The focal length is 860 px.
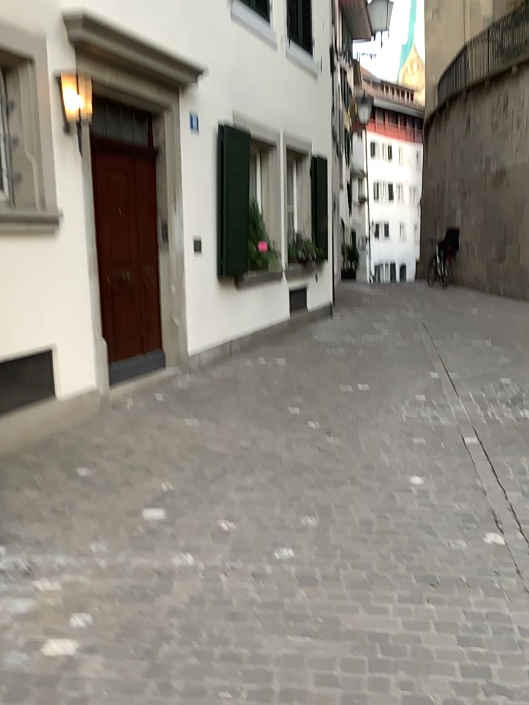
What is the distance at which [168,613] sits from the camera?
3266 mm

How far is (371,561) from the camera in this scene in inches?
149

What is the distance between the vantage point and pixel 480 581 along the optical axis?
3555 mm

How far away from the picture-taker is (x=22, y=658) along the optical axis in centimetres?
293

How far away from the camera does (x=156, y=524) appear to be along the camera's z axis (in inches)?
167

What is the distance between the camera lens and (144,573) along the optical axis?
3646 millimetres

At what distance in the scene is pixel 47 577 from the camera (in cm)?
361
